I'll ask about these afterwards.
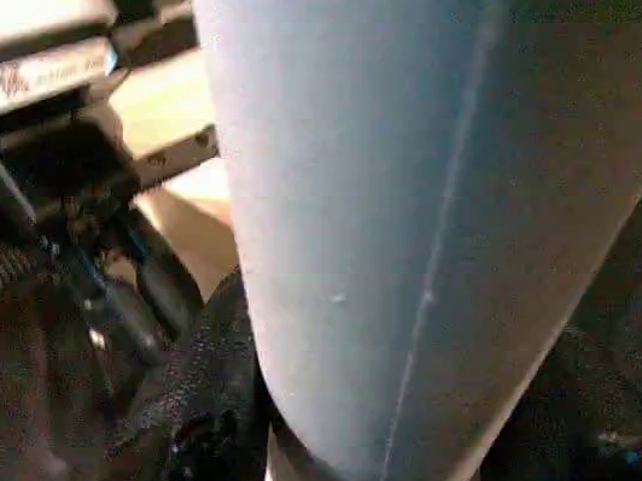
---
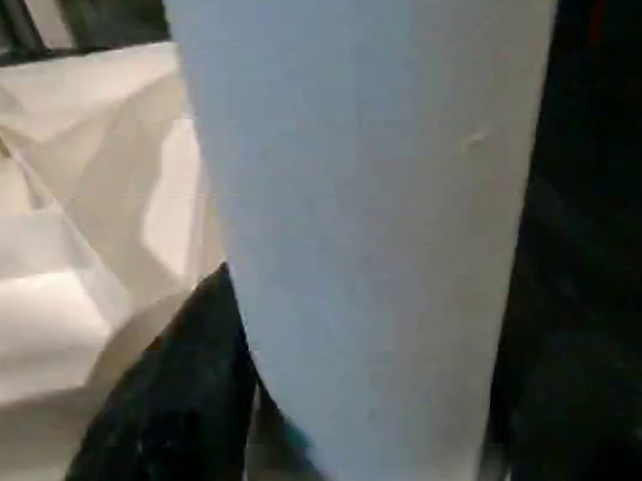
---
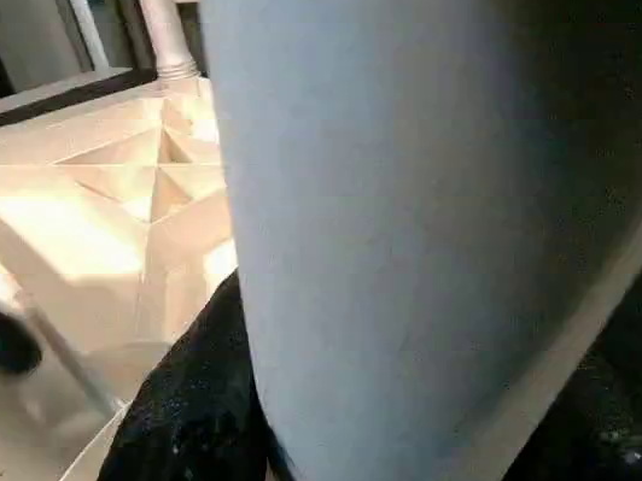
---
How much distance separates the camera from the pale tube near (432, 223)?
1.8 inches.
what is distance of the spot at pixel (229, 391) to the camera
2.9 inches.
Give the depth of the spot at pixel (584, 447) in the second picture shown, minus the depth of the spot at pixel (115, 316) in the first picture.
-5.2 inches.
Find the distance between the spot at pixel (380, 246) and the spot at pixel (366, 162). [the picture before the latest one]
0.4 inches.
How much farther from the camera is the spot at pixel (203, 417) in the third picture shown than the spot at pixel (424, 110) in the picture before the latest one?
0.9 inches.
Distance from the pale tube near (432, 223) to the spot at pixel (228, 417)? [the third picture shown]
1.8 inches.
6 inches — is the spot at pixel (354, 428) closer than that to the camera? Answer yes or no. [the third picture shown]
Yes.
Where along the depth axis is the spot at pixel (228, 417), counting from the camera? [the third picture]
2.8 inches.
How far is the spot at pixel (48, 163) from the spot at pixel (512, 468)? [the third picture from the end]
7.5 inches.
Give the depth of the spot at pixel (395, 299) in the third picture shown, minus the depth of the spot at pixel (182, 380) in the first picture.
-0.8 inches.
